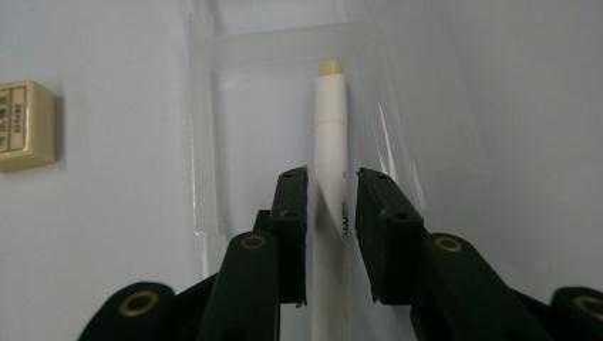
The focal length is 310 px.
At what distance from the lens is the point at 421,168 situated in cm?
12.4

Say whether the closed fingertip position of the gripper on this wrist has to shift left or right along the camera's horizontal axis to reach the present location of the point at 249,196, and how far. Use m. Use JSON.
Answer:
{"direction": "left", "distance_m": 0.029}

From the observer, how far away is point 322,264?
8.7cm

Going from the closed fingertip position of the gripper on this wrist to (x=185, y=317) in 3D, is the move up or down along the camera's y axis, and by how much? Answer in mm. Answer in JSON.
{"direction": "down", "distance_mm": 22}

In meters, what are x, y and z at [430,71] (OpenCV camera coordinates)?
(0.058, -0.044, 0.137)

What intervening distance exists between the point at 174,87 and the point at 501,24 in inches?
6.06

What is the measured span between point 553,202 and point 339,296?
98 mm

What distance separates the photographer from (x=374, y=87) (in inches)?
5.32

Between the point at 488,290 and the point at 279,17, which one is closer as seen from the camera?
the point at 488,290

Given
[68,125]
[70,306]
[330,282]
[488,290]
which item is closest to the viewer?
[488,290]

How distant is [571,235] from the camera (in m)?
0.12

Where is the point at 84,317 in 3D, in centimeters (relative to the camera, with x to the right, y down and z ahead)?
(-7.8, 5.3, 11.0)

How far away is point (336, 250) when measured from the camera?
8.7cm

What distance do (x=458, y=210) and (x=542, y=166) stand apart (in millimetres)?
41

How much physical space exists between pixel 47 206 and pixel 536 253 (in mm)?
189

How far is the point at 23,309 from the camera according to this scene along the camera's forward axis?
0.11 m

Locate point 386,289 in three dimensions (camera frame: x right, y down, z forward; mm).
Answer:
(19, 26, 68)

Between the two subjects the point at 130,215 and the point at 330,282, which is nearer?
the point at 330,282

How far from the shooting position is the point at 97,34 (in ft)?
0.47

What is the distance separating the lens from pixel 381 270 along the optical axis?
6.8 centimetres

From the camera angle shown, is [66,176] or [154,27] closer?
[66,176]

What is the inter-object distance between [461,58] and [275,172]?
0.324 ft

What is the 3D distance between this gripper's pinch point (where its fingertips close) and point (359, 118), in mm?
37

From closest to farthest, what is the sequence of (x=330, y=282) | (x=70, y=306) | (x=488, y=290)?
(x=488, y=290) → (x=330, y=282) → (x=70, y=306)

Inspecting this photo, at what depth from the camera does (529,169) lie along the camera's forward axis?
0.12 metres

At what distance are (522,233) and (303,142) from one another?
91 millimetres

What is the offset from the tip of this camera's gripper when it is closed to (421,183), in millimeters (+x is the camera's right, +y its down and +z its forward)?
(39, -1, 10)
